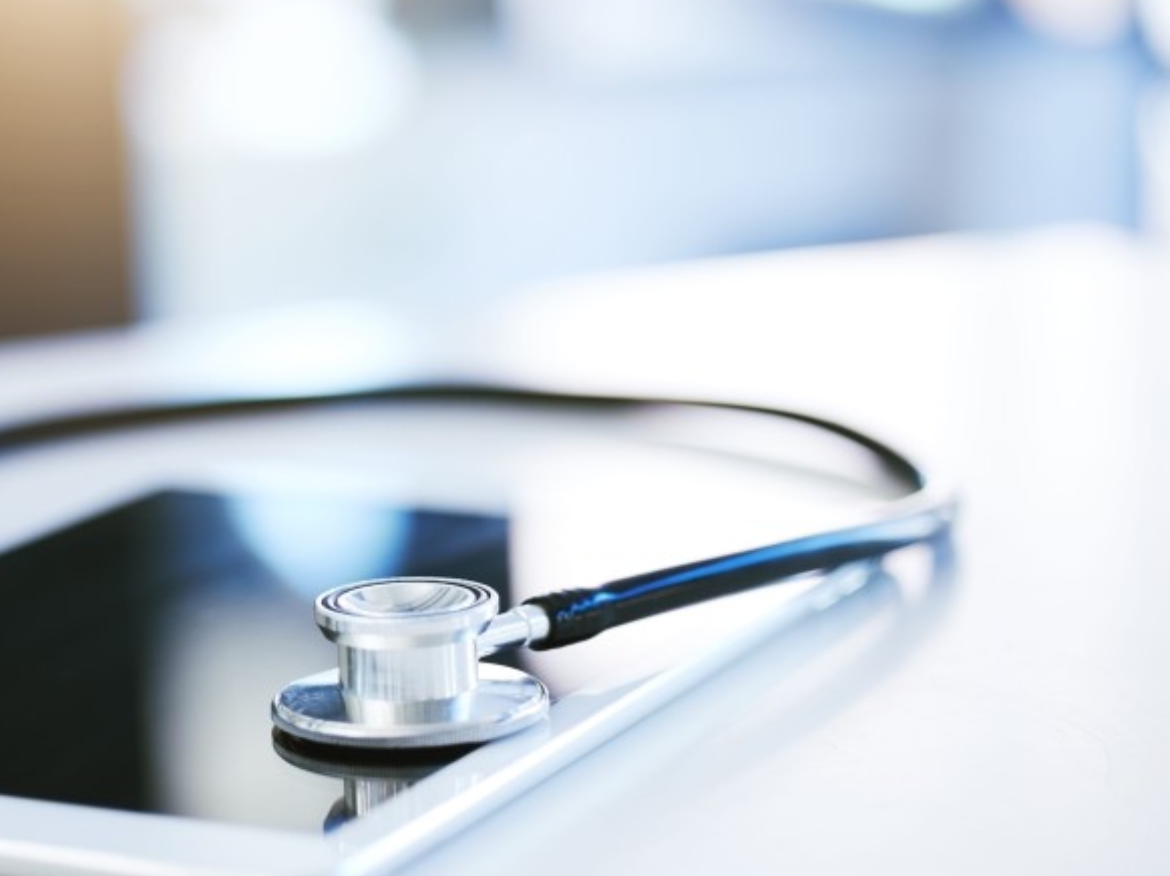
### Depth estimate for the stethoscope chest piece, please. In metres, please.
0.510 m

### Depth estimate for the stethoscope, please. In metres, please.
0.520 m

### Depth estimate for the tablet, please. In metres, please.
0.537 m

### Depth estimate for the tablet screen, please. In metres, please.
0.588 m

